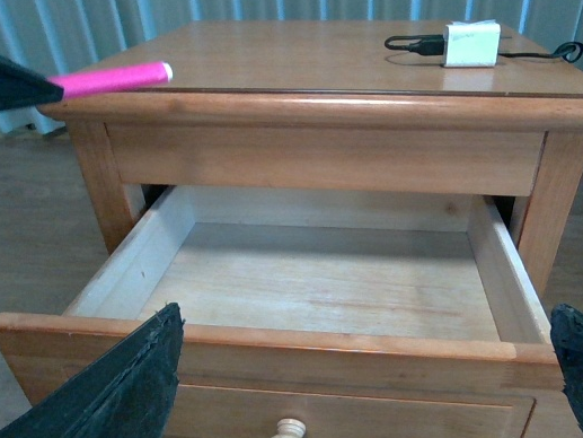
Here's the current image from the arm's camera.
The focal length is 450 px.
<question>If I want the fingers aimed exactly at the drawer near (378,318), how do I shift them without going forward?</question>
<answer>4.2cm right; 21.6cm down.</answer>
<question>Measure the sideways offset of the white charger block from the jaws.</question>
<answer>12.9cm right.</answer>
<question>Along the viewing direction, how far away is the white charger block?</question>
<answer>40.9cm.</answer>
